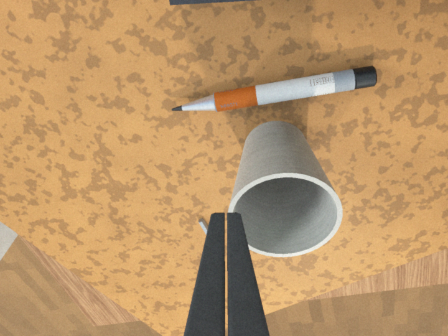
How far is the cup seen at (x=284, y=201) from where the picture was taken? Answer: Around 27.0 cm
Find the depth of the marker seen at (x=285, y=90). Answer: Around 24.3 cm
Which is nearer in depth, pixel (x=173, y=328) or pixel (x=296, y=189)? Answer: Pixel (x=296, y=189)
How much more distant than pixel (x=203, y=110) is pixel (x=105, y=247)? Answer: Around 9.2 cm
